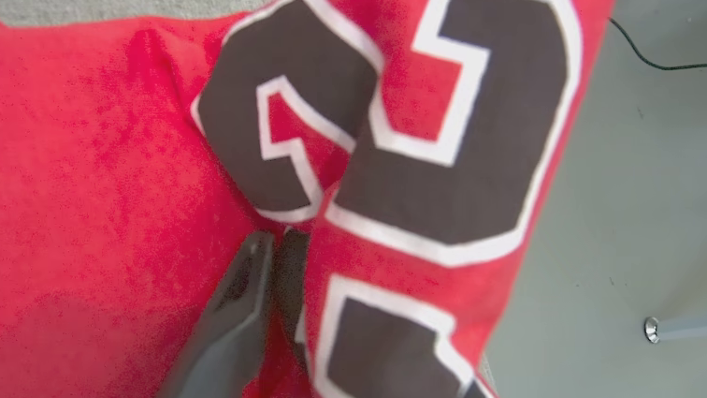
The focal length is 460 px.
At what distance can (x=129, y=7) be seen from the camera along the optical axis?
0.136 m

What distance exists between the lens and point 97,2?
13.1 centimetres

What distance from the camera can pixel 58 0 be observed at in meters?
0.124

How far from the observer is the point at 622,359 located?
87.2 cm

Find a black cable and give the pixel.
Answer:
(685, 66)

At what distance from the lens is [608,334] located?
34.06 inches

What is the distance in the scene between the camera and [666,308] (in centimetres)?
94.5
